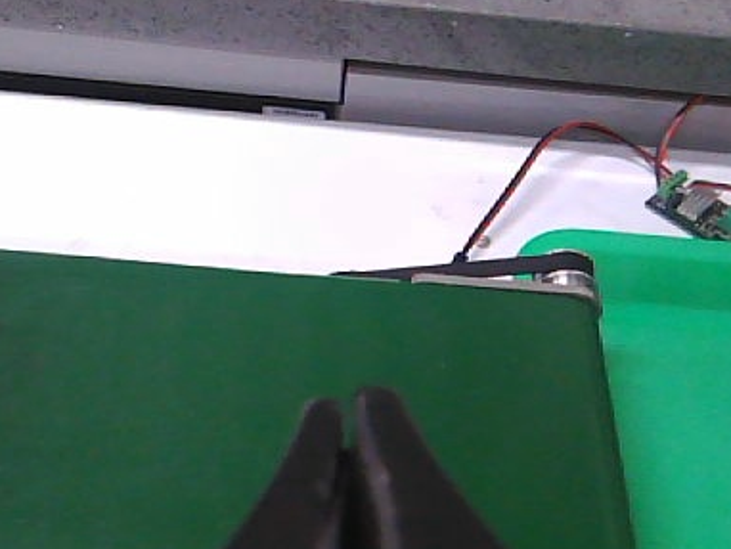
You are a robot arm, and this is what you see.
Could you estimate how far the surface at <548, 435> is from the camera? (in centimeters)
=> Around 34.8 cm.
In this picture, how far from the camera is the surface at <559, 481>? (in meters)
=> It's roughly 0.336 m from the lens.
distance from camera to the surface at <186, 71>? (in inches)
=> That's 21.7 in.
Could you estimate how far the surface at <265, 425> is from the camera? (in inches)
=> Estimated at 13.4 in.
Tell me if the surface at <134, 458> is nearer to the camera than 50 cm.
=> yes
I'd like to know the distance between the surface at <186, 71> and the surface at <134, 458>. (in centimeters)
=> roughly 29.1 cm
